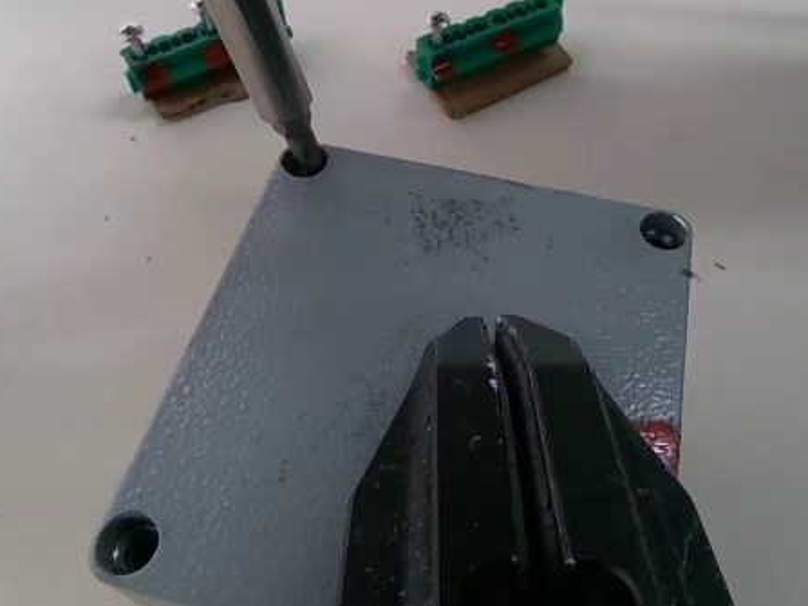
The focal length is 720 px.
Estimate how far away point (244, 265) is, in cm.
10.8
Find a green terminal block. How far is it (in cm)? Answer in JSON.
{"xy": [528, 24], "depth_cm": 20.6}
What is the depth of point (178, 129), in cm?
20.2
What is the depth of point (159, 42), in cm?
19.8
